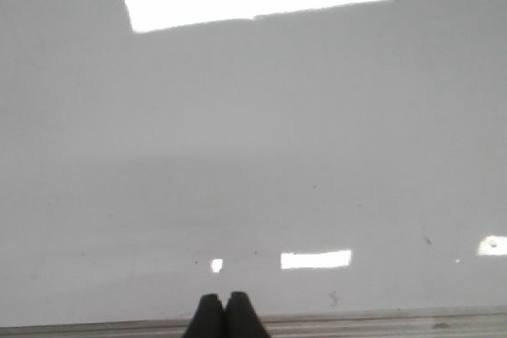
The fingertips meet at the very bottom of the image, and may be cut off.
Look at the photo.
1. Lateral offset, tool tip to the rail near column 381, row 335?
For the rail near column 381, row 335: 6 cm right.
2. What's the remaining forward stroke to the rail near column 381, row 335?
Around 3 cm forward.
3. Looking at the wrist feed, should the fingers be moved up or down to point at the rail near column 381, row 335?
Needs to go down.
